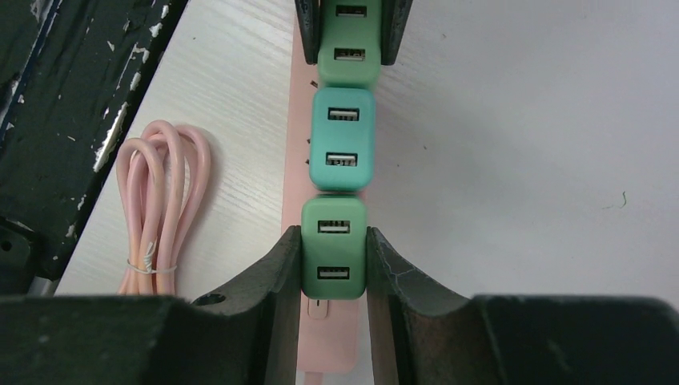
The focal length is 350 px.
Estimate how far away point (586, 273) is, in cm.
22.8
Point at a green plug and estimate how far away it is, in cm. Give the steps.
Location: (333, 212)
Edges: (333, 196), (333, 299)
Size in the image = 299 − 196 = 103 px
Real size ≈ 4.0 cm
Depth = focal length × real size / size in the image = 350 × 4.0 / 103 = 13.6 cm
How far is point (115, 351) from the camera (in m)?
0.031
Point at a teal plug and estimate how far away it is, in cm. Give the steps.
Location: (343, 110)
Edges: (340, 190), (344, 88)
Size in the image = √((344 − 340)² + (190 − 88)²) = 102 px
Real size ≈ 4.0 cm
Depth = focal length × real size / size in the image = 350 × 4.0 / 102 = 13.7 cm
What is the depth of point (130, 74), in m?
0.211
